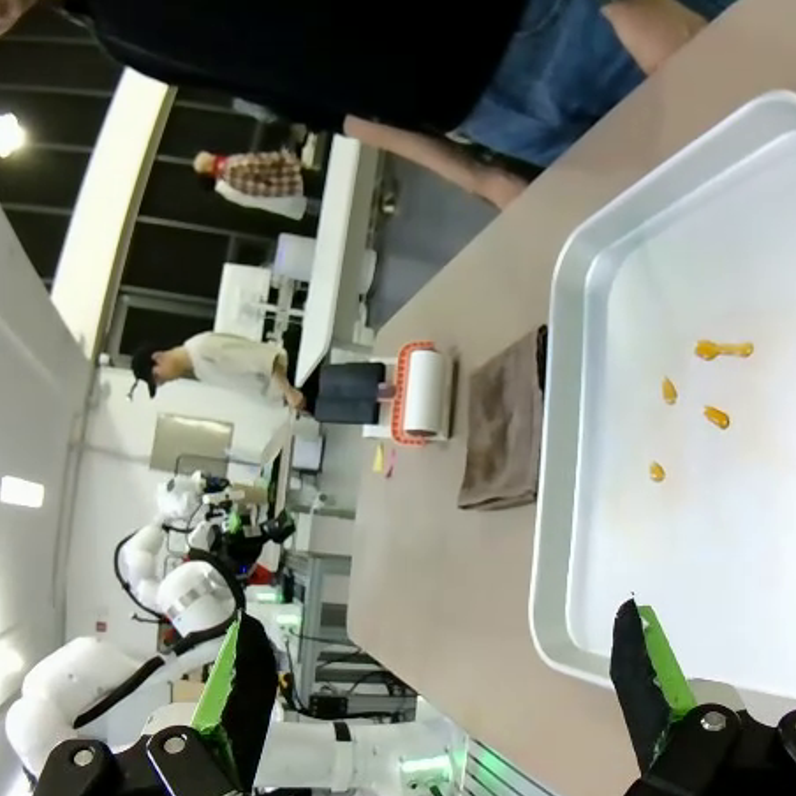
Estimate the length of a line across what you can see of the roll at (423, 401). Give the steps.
Actual size ≈ 11.2 cm
Opposite edges: (420, 436), (429, 349)
Size in pixels = √((429 − 420)² + (436 − 349)²) = 87 px
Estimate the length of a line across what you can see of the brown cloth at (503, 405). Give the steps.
Actual size ≈ 16.4 cm
Opposite edges: (497, 507), (507, 349)
Size in pixels = √((507 − 497)² + (507 − 349)²) = 158 px
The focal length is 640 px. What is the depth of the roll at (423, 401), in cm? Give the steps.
Depth = focal length × actual size ÷ size in pixels = 640 × 11.2 ÷ 87 = 82.4 cm
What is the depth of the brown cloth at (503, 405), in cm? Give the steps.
Depth = focal length × actual size ÷ size in pixels = 640 × 16.4 ÷ 158 = 66.4 cm
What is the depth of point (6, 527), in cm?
366.9
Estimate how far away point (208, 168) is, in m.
4.810
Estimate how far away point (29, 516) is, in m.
4.167
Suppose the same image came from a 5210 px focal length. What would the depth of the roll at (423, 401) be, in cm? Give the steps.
Depth = focal length × actual size ÷ size in pixels = 5210 × 11.2 ÷ 87 = 670.7 cm
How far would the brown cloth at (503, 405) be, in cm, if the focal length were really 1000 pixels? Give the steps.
Depth = focal length × actual size ÷ size in pixels = 1000 × 16.4 ÷ 158 = 103.8 cm
